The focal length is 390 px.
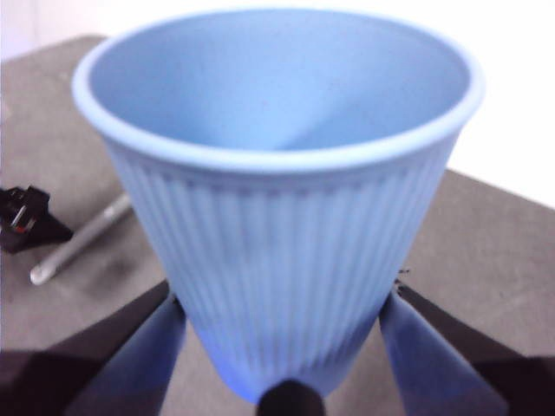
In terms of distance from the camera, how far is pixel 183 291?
0.296 feet

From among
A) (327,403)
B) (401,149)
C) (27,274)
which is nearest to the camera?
(401,149)

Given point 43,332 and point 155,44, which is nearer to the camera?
point 155,44

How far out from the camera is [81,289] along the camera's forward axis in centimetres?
46.9

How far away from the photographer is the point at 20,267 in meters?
0.477

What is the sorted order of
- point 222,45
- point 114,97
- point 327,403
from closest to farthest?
point 114,97 → point 222,45 → point 327,403

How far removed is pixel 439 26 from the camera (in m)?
0.652

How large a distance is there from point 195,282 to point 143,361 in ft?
0.092

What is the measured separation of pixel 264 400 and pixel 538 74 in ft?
2.360

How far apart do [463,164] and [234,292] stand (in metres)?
0.792

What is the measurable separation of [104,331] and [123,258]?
0.456 meters

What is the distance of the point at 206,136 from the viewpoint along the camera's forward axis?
0.378 feet

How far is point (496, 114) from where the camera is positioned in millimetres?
691

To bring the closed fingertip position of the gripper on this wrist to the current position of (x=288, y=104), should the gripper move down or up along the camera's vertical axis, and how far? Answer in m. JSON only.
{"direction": "up", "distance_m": 0.057}

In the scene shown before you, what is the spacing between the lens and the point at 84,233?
0.525 m

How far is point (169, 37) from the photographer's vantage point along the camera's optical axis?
0.096 m

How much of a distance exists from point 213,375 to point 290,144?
0.368 metres

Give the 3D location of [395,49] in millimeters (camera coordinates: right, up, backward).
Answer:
(27, 38, -96)

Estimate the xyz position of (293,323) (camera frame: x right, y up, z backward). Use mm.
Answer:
(2, -25, -84)

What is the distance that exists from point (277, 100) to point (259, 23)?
22 mm

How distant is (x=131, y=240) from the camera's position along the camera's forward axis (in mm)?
534

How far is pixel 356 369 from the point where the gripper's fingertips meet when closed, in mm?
365

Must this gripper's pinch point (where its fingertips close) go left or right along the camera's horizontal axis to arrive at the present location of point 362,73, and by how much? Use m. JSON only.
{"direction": "right", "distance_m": 0.021}

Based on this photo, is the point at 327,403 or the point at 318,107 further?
the point at 327,403

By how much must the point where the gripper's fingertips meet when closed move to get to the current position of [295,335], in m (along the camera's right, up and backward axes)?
(0.003, -0.003, 0.046)

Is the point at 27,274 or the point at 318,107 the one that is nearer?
the point at 318,107

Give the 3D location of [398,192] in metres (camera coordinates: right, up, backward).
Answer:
(0.018, 0.002, -0.062)
